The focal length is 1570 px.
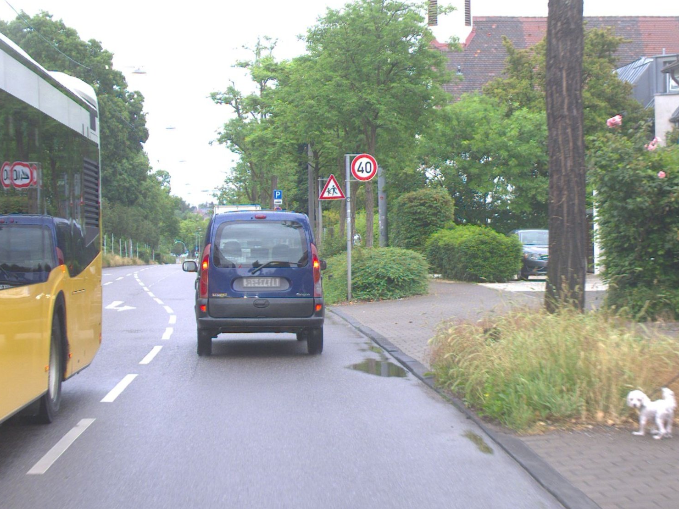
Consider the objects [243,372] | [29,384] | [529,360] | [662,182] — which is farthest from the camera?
[662,182]

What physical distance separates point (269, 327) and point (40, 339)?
8.05 meters

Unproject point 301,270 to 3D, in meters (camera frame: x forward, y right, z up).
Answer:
(18.95, -0.46, -0.19)

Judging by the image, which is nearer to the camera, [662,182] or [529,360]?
[529,360]

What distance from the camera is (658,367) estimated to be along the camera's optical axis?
1179 centimetres

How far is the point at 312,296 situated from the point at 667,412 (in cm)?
859

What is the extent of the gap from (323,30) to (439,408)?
2348 centimetres

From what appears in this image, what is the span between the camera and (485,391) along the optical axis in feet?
42.9

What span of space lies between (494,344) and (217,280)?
620 centimetres

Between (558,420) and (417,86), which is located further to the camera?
(417,86)

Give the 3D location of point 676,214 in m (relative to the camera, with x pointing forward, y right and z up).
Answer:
(24.80, 5.30, 0.63)

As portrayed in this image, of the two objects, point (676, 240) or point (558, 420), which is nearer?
point (558, 420)

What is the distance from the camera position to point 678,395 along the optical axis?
34.9 feet

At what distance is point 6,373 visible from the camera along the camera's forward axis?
9.78 meters

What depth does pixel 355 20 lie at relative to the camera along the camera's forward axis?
121ft

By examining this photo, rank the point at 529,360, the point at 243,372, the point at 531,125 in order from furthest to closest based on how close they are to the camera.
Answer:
the point at 531,125 > the point at 243,372 > the point at 529,360

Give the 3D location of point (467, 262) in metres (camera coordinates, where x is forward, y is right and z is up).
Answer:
(43.16, 3.50, -0.22)

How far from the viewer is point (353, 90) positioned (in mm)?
36014

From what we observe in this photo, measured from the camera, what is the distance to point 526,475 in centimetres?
987

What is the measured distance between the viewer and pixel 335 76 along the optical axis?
119 feet

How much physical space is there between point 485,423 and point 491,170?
4487cm

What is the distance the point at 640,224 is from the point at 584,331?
505 inches

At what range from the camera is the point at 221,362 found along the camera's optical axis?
1906 centimetres
